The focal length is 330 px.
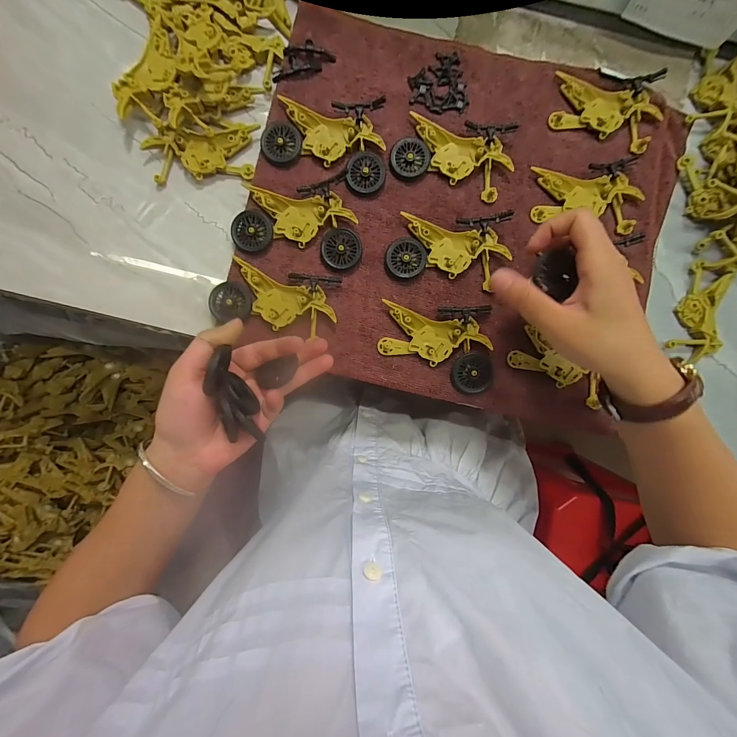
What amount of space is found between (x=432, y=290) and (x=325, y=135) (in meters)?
0.174

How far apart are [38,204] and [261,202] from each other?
20.9 centimetres

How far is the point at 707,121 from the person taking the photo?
32.9cm

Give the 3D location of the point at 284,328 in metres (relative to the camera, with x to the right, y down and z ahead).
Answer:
(-0.078, -0.037, 0.303)

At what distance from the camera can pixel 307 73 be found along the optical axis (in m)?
0.310

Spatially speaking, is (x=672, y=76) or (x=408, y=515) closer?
(x=408, y=515)

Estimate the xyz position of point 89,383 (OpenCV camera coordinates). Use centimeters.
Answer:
(-44.7, 2.4, 52.6)

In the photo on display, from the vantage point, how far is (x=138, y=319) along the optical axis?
0.308 m

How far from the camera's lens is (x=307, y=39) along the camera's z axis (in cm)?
30.9

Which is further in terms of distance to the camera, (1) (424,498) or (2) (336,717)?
(1) (424,498)

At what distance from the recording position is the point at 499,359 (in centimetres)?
31.0

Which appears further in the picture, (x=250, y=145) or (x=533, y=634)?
(x=250, y=145)

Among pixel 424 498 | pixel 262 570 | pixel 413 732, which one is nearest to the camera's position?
pixel 413 732

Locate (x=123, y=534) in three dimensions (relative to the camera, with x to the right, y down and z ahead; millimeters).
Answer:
(-177, 120, 238)

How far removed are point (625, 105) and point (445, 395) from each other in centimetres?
32.6

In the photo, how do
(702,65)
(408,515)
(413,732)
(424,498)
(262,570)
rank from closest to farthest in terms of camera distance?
(413,732) < (262,570) < (408,515) < (424,498) < (702,65)

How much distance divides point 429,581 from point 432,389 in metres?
0.160

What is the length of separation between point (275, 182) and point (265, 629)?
340 millimetres

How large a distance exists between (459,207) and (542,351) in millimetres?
157

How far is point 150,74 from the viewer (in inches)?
11.54

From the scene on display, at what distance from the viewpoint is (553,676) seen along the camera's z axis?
150 millimetres

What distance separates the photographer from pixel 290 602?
18.0 cm

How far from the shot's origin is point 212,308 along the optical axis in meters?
0.299
